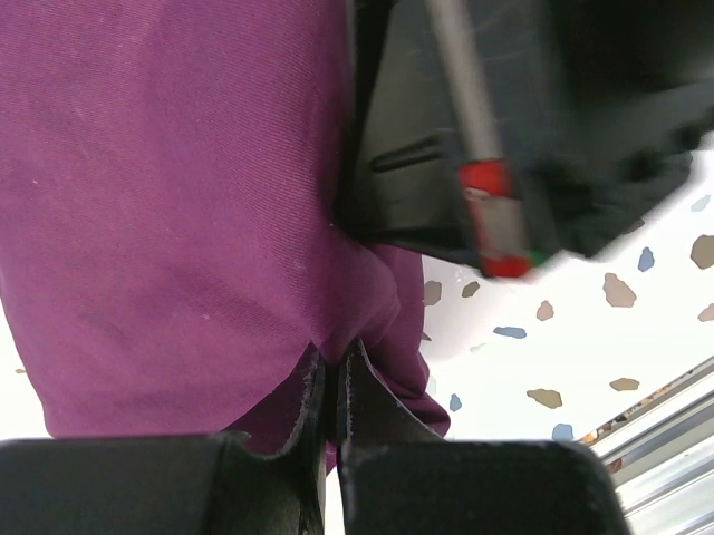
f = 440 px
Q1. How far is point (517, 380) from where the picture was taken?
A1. 9.1 in

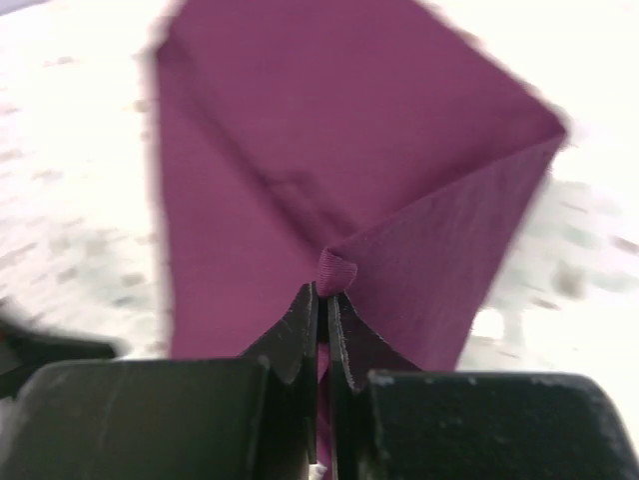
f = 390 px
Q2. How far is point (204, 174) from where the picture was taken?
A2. 15.7 in

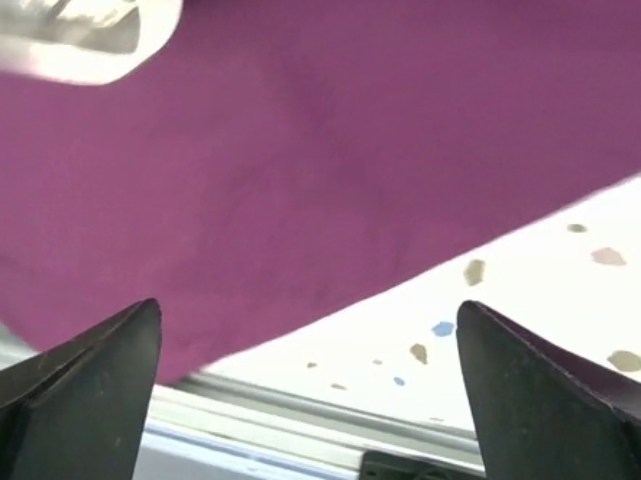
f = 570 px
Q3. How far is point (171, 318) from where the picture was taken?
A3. 14.4 in

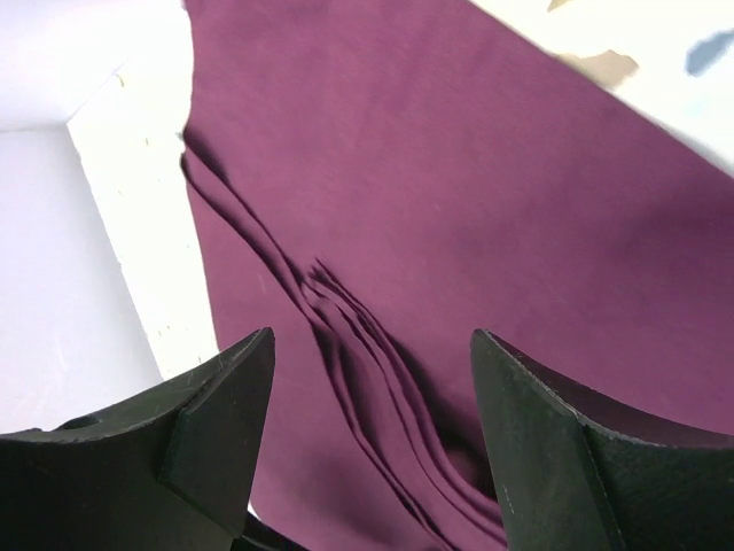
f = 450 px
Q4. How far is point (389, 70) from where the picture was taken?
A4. 8.6 in

